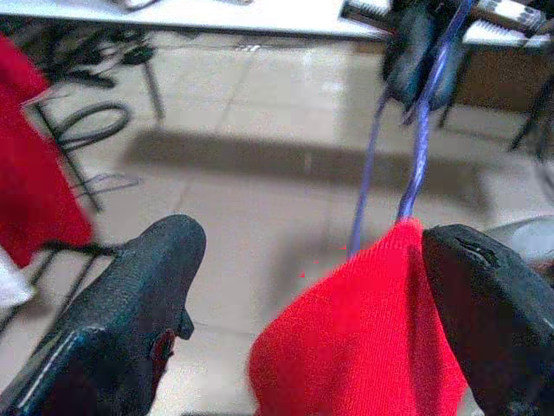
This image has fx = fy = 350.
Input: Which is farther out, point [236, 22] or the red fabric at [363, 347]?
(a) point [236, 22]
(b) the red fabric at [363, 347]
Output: a
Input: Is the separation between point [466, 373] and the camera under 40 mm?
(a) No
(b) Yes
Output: a
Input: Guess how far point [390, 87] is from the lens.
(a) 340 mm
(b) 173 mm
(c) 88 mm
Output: b
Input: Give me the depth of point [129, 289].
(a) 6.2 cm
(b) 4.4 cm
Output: a
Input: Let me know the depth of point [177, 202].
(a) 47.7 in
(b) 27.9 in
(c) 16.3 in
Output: a
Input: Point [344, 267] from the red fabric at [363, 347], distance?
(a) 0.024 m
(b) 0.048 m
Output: a
